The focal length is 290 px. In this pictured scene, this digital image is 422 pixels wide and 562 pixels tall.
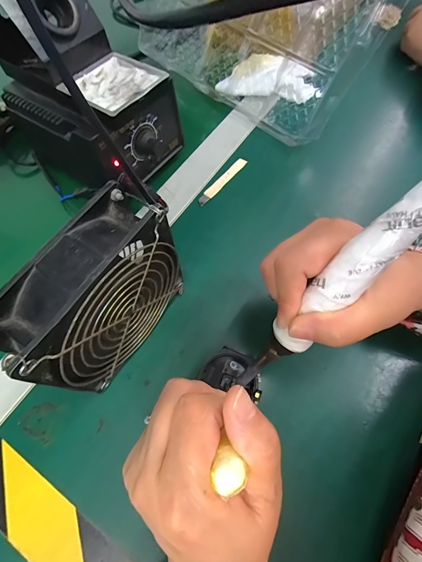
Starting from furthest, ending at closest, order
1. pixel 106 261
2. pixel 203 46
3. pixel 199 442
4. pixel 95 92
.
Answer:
pixel 203 46, pixel 95 92, pixel 106 261, pixel 199 442

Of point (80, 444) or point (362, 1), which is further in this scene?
point (362, 1)

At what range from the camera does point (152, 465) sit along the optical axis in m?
0.12

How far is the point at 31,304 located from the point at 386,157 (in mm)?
405

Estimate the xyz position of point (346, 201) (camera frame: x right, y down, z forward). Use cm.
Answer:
(15.9, -9.3, 34.2)

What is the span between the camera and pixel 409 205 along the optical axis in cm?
13.0

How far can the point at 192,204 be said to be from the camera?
32.0 cm

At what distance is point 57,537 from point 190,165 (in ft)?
1.19

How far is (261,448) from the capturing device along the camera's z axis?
11.9 centimetres

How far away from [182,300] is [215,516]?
185mm

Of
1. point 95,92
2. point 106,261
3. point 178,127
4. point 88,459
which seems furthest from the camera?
point 178,127

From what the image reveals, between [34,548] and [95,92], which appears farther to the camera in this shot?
[95,92]

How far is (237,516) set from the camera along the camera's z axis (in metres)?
0.12

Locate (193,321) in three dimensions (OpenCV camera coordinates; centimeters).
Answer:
(-1.6, 3.8, 27.3)

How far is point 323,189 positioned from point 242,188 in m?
0.10

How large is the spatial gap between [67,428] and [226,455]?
6.85 inches

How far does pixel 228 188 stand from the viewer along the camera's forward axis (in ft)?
1.10

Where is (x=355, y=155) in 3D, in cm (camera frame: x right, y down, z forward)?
(17.4, -15.2, 35.0)

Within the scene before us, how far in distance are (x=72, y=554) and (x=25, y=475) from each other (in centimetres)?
6.4

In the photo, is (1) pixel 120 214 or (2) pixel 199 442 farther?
(1) pixel 120 214

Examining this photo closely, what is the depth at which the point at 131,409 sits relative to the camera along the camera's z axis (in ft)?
0.79

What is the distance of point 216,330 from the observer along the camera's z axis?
27.1 centimetres

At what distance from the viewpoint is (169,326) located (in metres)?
0.27
